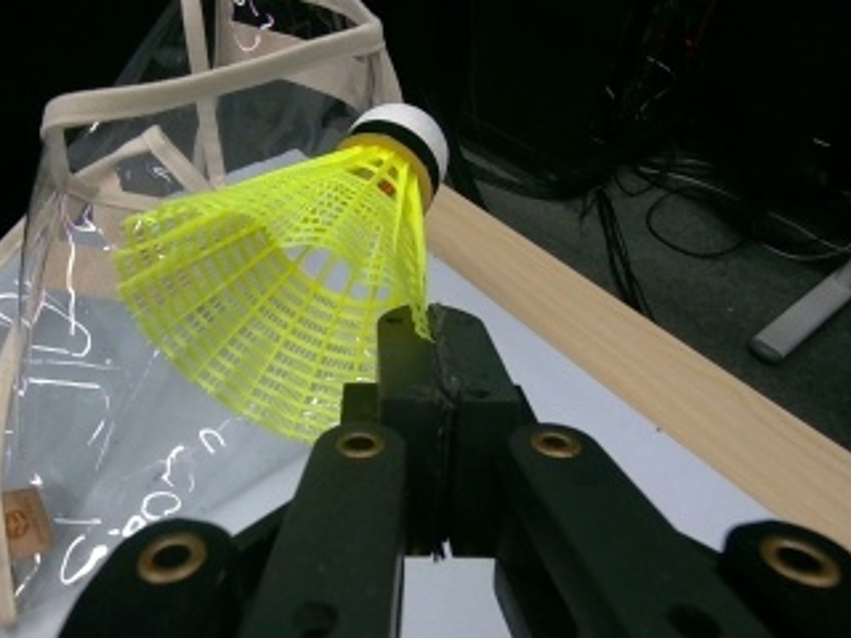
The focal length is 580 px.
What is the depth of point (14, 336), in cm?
27.8
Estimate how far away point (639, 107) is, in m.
1.674
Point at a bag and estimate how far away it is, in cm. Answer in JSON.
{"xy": [86, 445], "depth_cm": 31.8}
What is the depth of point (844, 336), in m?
1.276
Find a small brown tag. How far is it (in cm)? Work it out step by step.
Pixel: (22, 509)
Edges: (21, 489), (32, 554)
Size in the image = sqrt((32 - 21)^2 + (554 - 489)^2) = 66 px
Physical size ≈ 3.1 cm
Depth = focal length * physical size / size in the image = 580 * 3.1 / 66 = 27.2 cm
